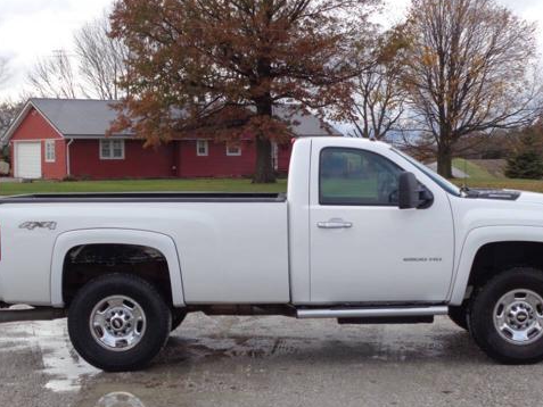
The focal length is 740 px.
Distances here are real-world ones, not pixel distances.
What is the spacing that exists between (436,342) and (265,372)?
6.39ft

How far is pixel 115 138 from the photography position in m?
44.8

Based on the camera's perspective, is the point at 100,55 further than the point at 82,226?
Yes

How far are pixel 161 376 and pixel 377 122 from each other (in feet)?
109

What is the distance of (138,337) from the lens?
645 centimetres

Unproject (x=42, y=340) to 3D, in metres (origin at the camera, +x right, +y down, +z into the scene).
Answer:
(-2.39, 1.44, 7.88)

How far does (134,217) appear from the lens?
639 cm

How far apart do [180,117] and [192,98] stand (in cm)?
132

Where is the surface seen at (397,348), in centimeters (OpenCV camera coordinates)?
(123, 141, 717)

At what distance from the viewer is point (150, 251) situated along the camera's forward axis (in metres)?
6.56

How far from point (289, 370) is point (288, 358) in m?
0.39

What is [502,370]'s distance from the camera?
6298 mm

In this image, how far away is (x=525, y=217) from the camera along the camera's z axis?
6.33 meters

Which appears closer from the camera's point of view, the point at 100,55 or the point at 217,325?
the point at 217,325

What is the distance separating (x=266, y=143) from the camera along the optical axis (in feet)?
119

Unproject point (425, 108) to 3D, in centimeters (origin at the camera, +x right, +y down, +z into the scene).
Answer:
(745, -461, 3577)

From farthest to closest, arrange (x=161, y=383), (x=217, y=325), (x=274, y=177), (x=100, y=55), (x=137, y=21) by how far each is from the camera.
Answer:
(x=100, y=55), (x=274, y=177), (x=137, y=21), (x=217, y=325), (x=161, y=383)

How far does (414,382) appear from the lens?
6010 mm

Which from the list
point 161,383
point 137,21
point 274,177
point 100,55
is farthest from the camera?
point 100,55

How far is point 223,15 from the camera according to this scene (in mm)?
32076

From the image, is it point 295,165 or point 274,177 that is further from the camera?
point 274,177

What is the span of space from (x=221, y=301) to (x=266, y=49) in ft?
84.3

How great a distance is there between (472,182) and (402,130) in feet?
15.2
